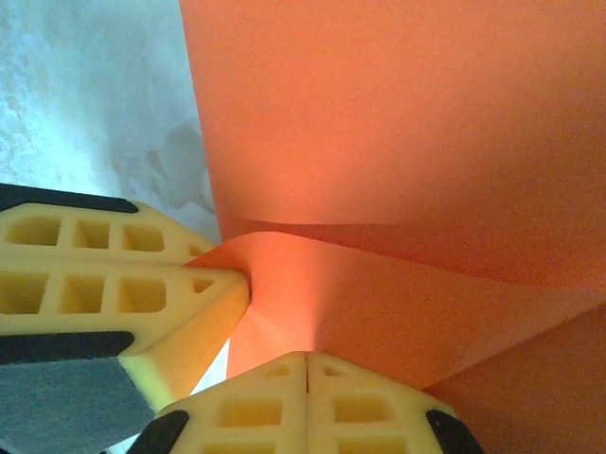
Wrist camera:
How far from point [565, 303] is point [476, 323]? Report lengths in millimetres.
14 millimetres
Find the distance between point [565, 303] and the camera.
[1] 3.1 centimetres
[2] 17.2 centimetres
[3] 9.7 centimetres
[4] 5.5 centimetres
[4] 5.5 centimetres
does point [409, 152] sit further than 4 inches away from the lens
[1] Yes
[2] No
[2] No
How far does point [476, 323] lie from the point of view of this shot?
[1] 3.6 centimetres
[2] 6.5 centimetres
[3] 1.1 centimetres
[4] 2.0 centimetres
[2] 6.5 centimetres
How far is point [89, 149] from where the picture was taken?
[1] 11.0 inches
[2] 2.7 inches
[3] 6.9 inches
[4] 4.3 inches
[3] 6.9 inches
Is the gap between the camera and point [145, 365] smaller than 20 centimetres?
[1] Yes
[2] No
[1] Yes
